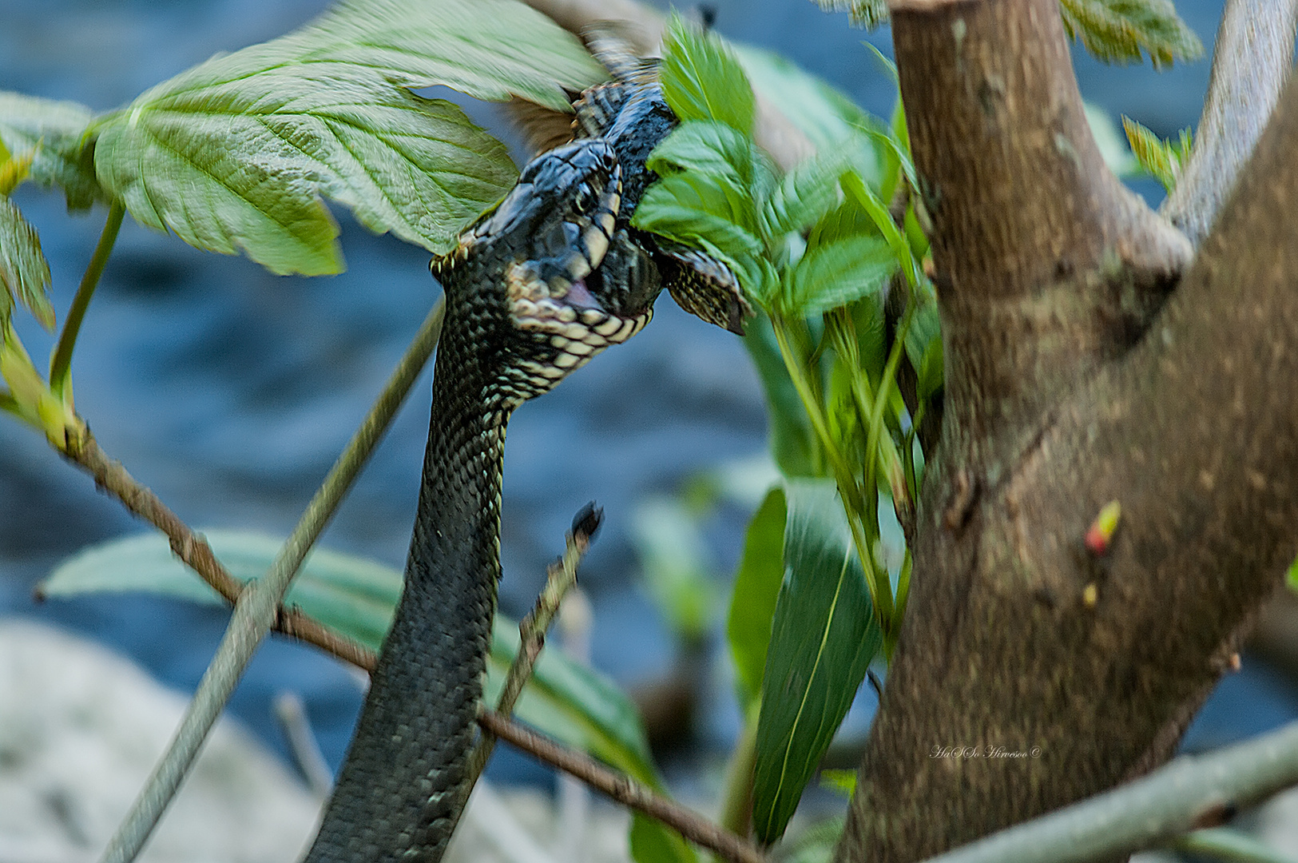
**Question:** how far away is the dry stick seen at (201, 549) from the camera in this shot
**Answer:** 10.0 in

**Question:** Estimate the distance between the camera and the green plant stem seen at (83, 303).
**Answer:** 10.0 in

